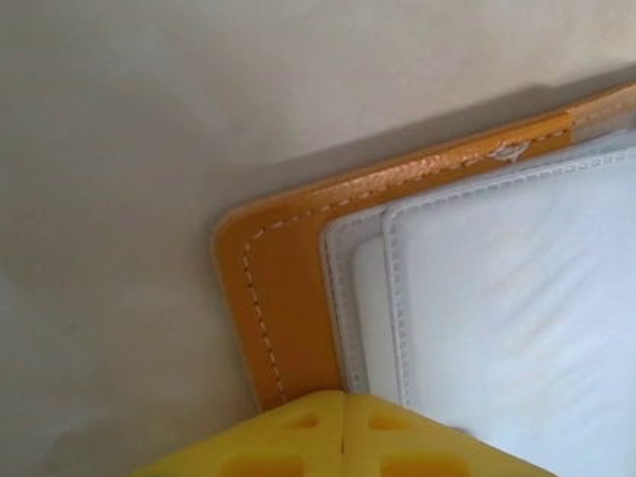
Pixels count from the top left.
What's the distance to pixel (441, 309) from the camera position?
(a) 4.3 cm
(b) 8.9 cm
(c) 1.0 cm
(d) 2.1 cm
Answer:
b
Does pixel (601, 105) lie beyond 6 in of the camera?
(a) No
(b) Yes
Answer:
a
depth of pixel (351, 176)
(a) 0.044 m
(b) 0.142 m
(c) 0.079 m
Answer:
c
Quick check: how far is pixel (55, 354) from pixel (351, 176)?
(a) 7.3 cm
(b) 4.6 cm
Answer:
b
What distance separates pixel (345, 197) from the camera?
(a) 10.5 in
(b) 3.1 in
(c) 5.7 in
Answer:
b
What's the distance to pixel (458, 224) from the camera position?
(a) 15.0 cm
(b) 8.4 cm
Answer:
b
